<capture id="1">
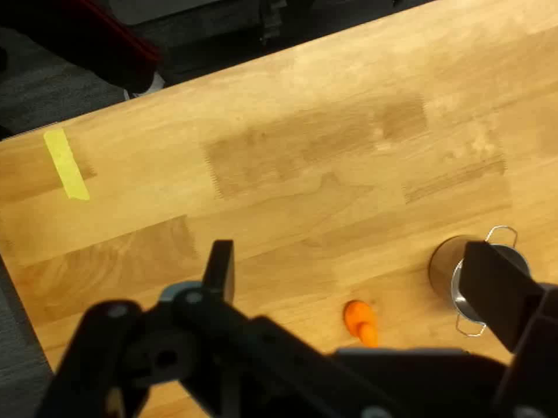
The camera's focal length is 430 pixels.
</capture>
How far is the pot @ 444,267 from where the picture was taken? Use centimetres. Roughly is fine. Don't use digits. Fifty-one centimetres.
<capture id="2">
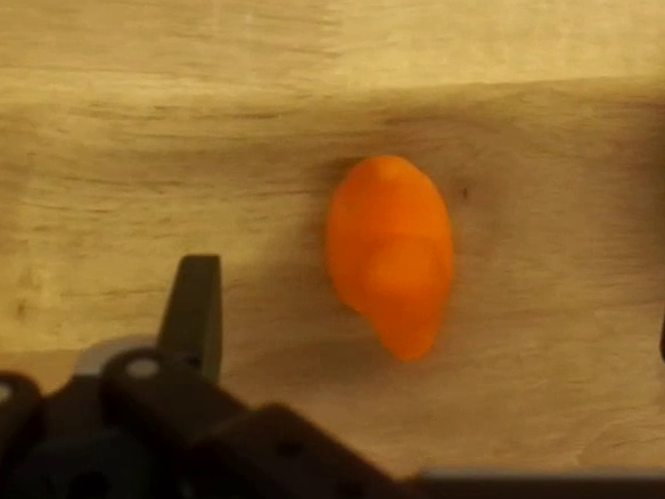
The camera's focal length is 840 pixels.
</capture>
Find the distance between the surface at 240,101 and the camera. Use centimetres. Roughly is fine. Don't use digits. Twenty-five centimetres.
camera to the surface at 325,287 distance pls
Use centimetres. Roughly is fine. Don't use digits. Twenty-six centimetres.
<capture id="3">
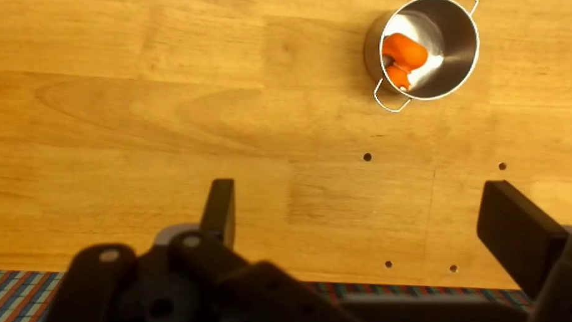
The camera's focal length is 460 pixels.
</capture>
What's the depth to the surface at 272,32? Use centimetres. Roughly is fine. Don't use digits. Forty-eight centimetres.
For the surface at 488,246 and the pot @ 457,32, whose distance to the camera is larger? The pot @ 457,32.
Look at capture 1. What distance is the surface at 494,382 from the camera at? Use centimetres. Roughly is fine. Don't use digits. Nine centimetres.
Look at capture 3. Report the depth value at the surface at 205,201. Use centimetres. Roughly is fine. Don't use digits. Fifty-one centimetres.
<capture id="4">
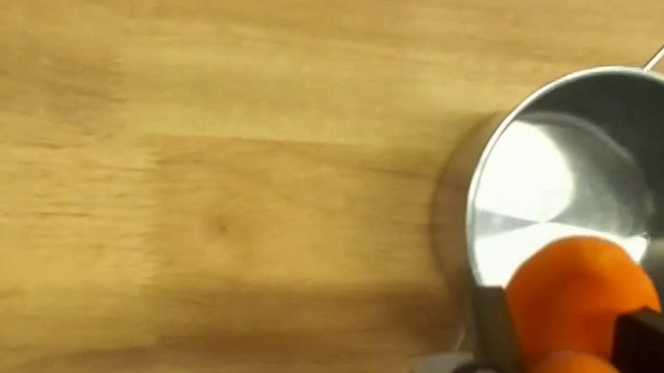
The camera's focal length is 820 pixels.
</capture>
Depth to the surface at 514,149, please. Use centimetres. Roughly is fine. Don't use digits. Thirty-one centimetres.
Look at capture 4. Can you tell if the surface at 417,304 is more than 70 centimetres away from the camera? No.
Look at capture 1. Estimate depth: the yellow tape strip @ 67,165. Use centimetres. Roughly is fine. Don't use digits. Fifty centimetres.
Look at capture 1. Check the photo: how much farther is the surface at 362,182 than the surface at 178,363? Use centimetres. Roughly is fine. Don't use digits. Forty-two centimetres.
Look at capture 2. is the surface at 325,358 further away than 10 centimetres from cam Yes.
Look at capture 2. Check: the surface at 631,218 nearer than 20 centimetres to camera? No.
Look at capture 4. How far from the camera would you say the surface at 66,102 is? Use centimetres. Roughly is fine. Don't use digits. Thirty centimetres.
